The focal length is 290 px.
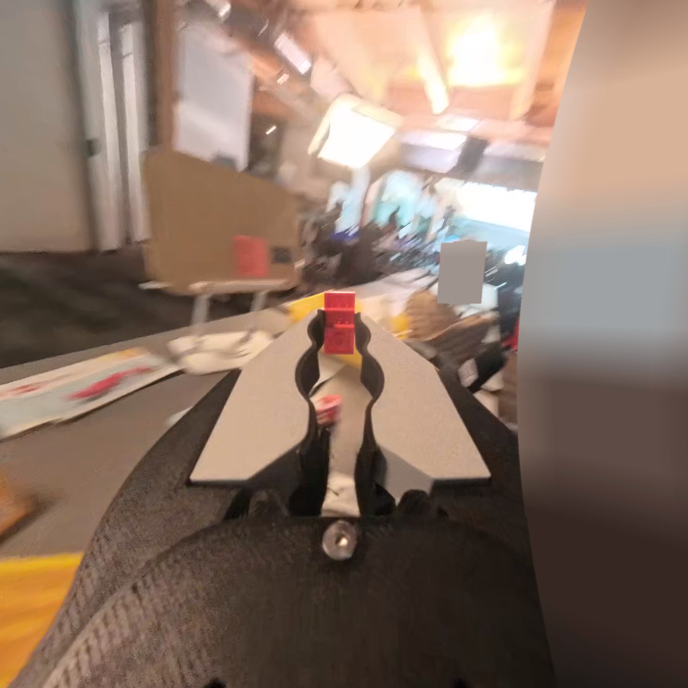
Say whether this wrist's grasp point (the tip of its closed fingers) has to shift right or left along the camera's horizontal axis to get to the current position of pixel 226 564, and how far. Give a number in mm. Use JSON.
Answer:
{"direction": "left", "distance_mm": 19}

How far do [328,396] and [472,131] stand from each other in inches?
237.39

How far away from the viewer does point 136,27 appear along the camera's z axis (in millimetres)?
3023

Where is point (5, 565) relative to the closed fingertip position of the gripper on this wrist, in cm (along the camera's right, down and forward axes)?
(-19.6, 14.3, 1.5)

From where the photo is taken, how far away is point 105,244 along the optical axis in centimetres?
349.5

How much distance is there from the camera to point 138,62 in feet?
10.32

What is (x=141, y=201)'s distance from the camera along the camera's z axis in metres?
3.72

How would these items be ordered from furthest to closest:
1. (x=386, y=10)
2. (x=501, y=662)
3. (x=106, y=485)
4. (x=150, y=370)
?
(x=386, y=10)
(x=150, y=370)
(x=106, y=485)
(x=501, y=662)

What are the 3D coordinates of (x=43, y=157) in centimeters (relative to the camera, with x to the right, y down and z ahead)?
(-293.8, -182.7, 282.3)

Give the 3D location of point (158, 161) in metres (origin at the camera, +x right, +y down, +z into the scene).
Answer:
(-0.295, -0.289, 0.458)

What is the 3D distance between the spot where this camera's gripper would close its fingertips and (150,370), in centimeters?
52.4

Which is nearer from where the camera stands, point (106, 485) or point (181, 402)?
point (106, 485)

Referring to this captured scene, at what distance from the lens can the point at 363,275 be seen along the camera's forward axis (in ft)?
13.53

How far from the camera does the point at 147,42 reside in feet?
7.21

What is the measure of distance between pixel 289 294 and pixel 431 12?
3.57 m

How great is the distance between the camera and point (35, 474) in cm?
32.0

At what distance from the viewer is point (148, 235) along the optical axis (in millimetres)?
464

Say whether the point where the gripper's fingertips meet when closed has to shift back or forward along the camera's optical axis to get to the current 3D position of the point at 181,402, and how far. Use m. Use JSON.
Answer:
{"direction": "forward", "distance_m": 0.327}

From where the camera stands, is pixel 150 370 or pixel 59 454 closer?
pixel 59 454

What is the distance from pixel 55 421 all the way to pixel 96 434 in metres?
0.06

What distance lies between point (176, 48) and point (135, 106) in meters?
1.54

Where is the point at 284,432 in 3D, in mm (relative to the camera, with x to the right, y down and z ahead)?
(-15, 23, 74)

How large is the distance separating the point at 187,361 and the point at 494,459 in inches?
24.63

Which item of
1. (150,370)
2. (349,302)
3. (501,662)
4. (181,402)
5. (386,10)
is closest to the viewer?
(501,662)

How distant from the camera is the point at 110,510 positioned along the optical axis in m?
0.06

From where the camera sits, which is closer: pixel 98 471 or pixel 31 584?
pixel 31 584

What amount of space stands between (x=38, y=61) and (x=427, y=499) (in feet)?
14.91
